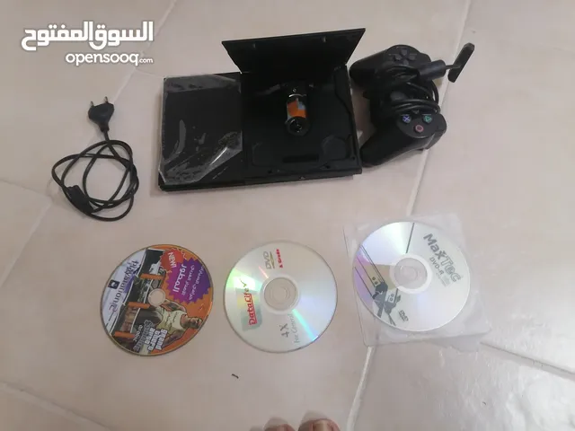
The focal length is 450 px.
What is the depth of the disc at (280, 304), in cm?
47.2
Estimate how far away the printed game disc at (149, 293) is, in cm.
47.7
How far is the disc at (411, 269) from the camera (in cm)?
47.3
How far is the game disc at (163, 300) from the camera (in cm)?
47.7
